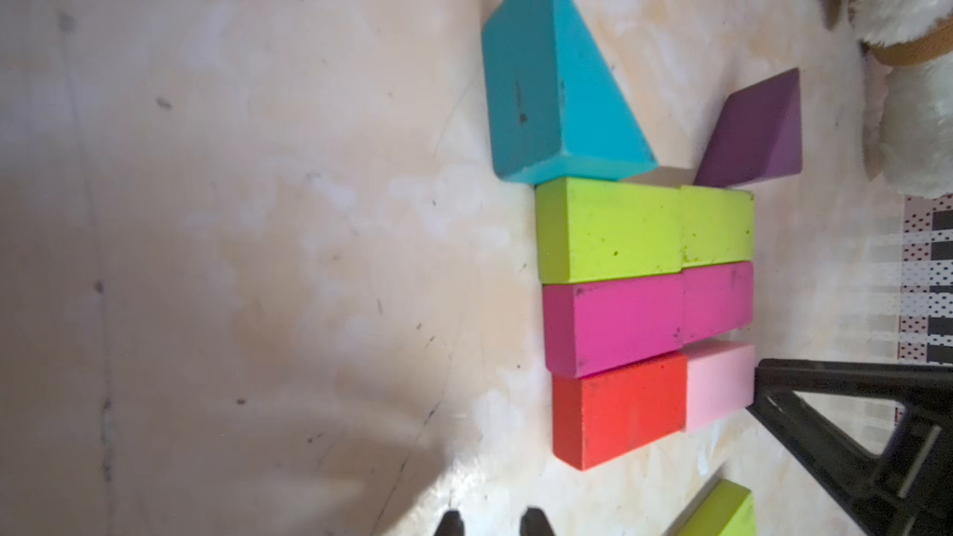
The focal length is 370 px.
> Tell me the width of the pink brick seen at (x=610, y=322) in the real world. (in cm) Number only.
2.7
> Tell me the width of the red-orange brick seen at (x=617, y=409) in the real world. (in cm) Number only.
3.0
